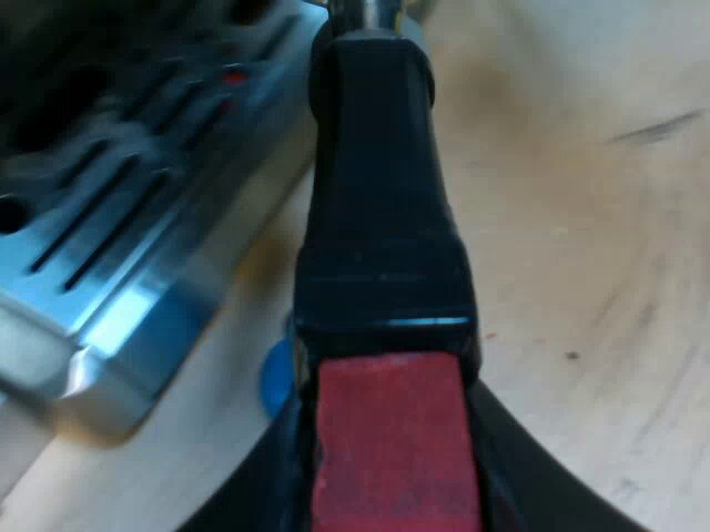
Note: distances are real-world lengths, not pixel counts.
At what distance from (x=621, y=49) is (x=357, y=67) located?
344 millimetres

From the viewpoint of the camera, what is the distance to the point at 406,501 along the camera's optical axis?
8.0cm

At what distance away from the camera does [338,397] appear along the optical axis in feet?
0.287

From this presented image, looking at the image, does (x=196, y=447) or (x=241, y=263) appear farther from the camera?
(x=241, y=263)

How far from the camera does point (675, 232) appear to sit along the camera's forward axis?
0.352m

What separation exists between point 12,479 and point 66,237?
0.098 metres

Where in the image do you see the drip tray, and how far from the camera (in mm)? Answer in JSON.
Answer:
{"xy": [100, 221], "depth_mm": 268}

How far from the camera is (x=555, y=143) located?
0.376 m

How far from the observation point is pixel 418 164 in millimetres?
111

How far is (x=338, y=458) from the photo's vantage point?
8.3 cm

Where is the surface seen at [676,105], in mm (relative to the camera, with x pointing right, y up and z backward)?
(182, 103, -395)

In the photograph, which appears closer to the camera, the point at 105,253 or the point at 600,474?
the point at 105,253

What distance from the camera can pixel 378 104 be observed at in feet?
0.398

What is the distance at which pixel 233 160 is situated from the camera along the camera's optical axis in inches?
11.36

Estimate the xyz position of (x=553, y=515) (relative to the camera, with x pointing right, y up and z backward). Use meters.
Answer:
(0.021, -0.026, -0.075)

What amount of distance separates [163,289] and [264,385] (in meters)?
0.059

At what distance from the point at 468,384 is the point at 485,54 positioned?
0.343m
